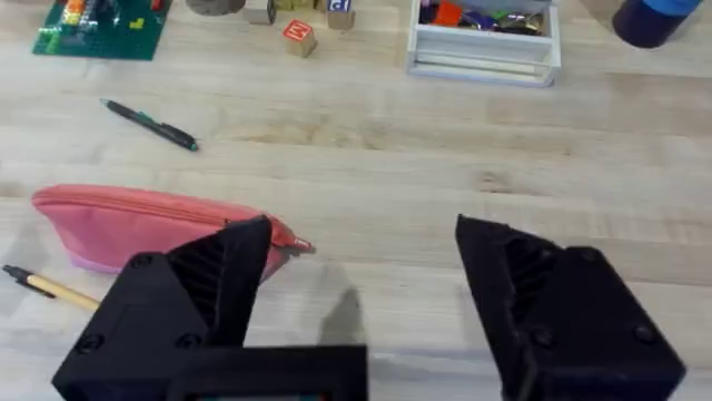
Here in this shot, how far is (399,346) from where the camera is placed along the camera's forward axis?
40.3 centimetres

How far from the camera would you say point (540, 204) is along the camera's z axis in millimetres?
459

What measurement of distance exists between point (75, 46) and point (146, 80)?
117 mm

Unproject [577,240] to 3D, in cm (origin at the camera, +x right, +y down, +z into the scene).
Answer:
(23.6, 4.9, 44.3)

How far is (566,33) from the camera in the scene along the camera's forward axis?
1.808ft

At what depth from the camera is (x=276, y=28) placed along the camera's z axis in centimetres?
55.6

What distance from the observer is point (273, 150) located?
1.592 feet

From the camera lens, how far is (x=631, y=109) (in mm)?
505

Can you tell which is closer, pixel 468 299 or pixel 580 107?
pixel 468 299

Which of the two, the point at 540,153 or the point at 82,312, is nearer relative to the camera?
the point at 82,312

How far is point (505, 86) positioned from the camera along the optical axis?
0.520 meters

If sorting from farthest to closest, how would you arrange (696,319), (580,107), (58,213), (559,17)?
(559,17) → (580,107) → (696,319) → (58,213)

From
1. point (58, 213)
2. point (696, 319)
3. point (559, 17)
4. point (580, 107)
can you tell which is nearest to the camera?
point (58, 213)

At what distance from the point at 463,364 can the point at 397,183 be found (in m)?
0.201

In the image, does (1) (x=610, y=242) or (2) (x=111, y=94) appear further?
(2) (x=111, y=94)

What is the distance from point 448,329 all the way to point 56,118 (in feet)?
1.730

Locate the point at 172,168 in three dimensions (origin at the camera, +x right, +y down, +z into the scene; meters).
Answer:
(-0.220, -0.030, 0.477)

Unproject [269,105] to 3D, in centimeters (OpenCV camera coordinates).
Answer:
(-11.4, -11.2, 51.0)

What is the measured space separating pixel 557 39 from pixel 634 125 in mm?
141

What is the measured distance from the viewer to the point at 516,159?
0.479 metres

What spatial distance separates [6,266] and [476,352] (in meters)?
0.493

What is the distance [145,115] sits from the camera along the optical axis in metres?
0.496

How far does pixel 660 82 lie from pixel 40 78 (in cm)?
79.7
